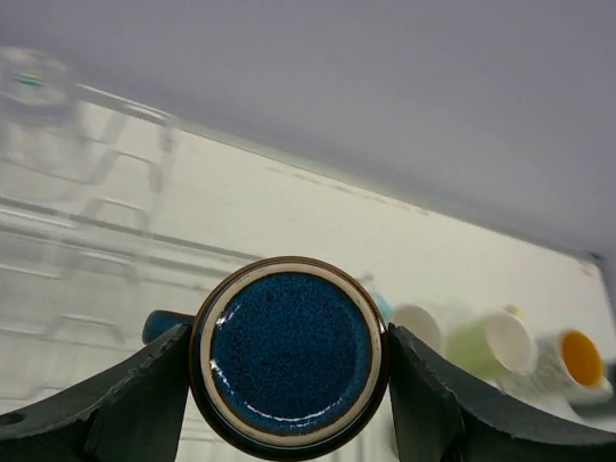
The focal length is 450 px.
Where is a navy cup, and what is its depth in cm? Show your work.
Pixel: (287, 354)
Edge pixels: (289, 256), (289, 461)
Size in pixels = 461 − 256 = 205 px
Real size ≈ 5.6 cm
Distance = focal length × real size ÷ size in pixels = 450 × 5.6 ÷ 205 = 12.3 cm
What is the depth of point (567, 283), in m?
0.837
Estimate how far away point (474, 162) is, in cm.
70.6
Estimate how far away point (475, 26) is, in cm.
50.5
